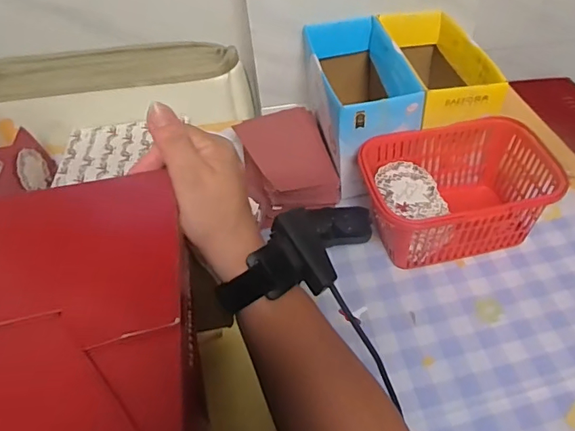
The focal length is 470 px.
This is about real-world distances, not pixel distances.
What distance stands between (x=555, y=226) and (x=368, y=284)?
26.7cm

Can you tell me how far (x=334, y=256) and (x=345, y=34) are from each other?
0.346 meters

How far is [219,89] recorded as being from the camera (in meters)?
0.754

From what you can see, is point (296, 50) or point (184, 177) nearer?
point (184, 177)

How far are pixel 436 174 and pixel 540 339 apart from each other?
9.41 inches

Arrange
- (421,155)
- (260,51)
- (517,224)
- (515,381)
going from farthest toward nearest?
(260,51)
(421,155)
(517,224)
(515,381)

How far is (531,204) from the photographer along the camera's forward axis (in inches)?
19.26

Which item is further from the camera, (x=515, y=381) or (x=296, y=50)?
(x=296, y=50)

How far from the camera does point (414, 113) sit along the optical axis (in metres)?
0.562

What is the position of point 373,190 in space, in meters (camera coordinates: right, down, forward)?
(0.098, -0.029, 0.517)

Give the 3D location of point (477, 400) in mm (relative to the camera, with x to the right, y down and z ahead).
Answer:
(186, 177, 463)

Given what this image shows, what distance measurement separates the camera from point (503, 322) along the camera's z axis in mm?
517

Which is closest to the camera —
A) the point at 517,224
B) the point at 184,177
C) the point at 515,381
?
the point at 184,177

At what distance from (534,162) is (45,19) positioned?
32.70 inches

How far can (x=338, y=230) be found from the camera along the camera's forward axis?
59.9 centimetres

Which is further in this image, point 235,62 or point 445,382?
point 235,62

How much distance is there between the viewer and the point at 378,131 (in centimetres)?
57.2

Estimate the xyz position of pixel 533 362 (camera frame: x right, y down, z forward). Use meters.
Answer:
(0.257, 0.151, 0.482)

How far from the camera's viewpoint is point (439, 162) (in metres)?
0.616

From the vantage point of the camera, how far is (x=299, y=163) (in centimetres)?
66.9

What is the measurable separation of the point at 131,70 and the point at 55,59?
0.113m

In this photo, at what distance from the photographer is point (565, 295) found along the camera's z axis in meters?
0.521

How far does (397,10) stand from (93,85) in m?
0.486
